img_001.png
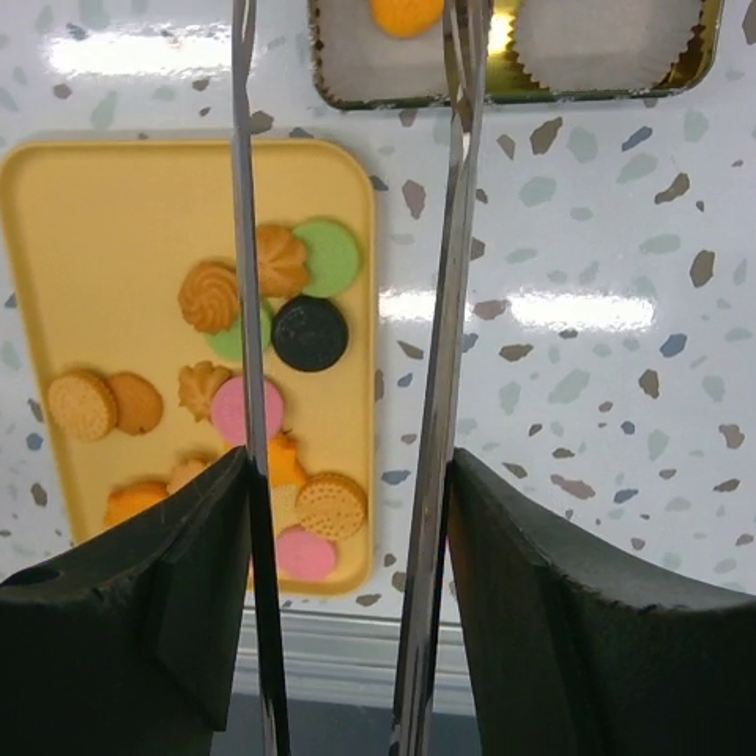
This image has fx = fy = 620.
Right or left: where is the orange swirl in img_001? left
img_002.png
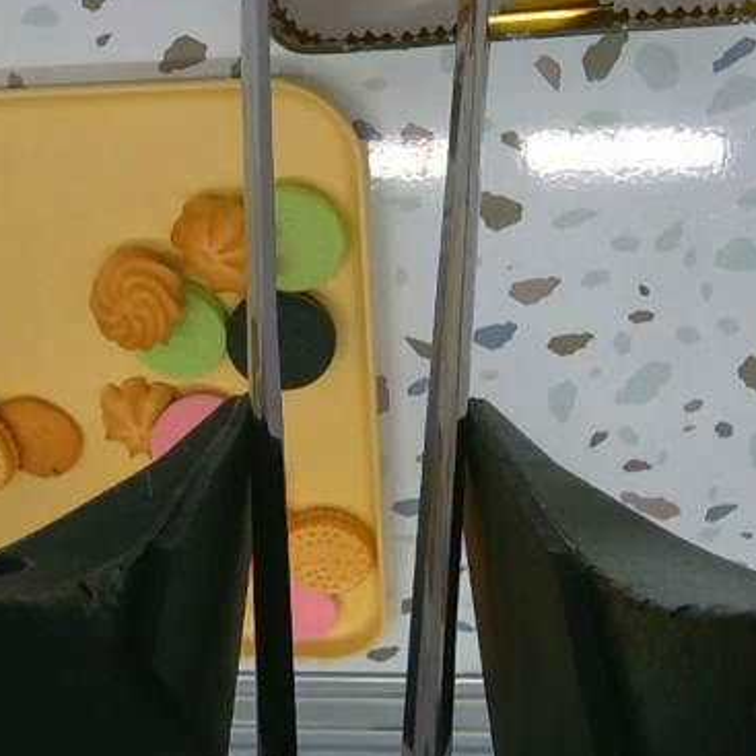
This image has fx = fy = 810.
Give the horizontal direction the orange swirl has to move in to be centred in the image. right
